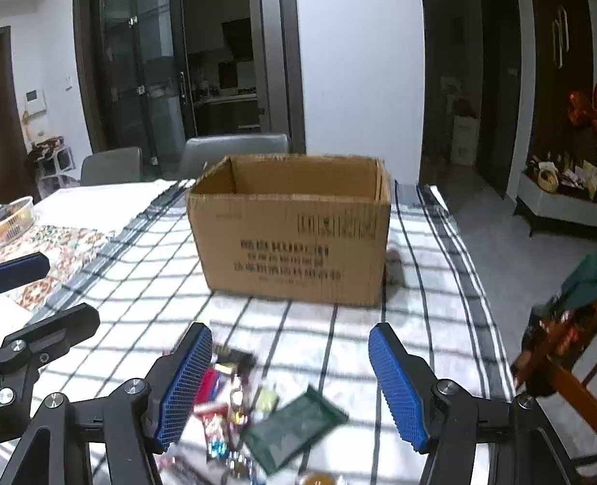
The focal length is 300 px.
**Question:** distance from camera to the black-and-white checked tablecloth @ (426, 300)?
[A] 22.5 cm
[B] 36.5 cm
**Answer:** [B]

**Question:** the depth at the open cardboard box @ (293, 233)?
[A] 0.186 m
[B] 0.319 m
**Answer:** [B]

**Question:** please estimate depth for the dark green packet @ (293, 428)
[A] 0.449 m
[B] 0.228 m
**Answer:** [B]

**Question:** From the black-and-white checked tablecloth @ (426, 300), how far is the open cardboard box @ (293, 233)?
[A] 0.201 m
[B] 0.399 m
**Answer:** [A]

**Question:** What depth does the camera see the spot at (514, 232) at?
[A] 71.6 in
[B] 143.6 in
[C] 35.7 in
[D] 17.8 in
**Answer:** [A]

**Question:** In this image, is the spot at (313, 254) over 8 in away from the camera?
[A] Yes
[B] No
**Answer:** [A]

